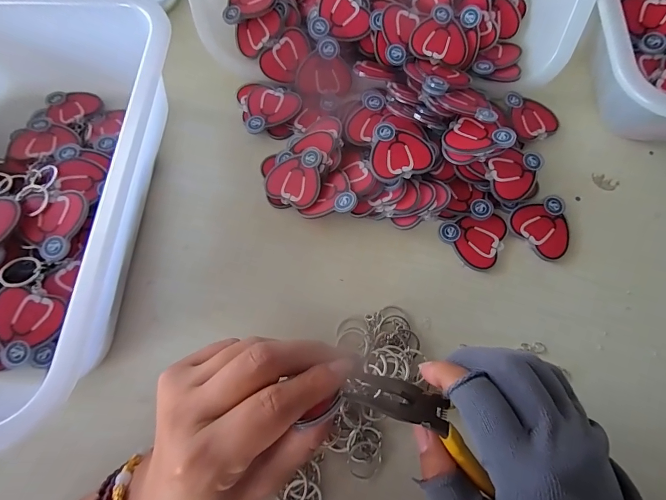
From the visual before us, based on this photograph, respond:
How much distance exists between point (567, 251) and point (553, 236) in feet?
0.052

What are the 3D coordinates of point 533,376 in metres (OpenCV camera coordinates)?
(0.099, 0.062, 0.183)

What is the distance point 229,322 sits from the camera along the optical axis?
12.86 inches

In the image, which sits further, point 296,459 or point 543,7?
point 543,7

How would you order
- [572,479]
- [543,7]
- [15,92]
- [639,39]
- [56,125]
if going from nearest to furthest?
[572,479] < [639,39] < [543,7] < [56,125] < [15,92]

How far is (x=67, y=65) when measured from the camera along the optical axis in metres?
0.414

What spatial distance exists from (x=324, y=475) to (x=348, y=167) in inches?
9.21

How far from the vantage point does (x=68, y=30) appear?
399mm

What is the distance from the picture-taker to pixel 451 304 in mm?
298

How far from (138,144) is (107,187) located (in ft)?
0.124

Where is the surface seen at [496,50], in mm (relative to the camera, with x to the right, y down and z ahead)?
(154, -188, 340)

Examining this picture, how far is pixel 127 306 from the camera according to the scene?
0.310 metres

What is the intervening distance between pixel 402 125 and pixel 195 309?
0.234 metres

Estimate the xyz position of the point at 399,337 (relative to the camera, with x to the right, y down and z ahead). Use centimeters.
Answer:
(5.1, 6.5, 28.2)

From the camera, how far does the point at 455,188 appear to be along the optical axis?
12.36 inches

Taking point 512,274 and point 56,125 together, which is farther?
point 56,125

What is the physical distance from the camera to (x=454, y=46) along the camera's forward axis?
32.6 centimetres

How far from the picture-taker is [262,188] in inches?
13.06

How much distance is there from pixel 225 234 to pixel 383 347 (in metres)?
0.163

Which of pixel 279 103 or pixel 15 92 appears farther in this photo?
pixel 15 92

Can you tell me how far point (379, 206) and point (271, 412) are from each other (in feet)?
0.626

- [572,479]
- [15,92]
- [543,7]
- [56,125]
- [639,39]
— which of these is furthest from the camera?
[15,92]

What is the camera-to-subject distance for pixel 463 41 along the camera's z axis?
1.070ft
